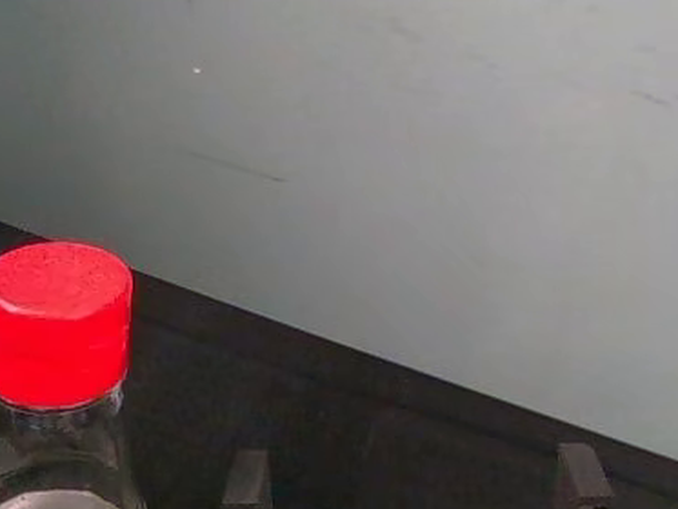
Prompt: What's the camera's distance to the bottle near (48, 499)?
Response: 16.3 cm.

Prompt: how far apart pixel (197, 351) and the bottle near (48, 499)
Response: 23.9 cm.

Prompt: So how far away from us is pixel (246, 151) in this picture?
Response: 73.6 cm.

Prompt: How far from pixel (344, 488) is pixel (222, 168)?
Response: 47.1 cm.

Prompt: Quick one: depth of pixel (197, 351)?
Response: 40.2 cm.

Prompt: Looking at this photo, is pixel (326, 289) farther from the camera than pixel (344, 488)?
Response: Yes.

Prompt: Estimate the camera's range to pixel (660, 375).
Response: 70.8 cm.

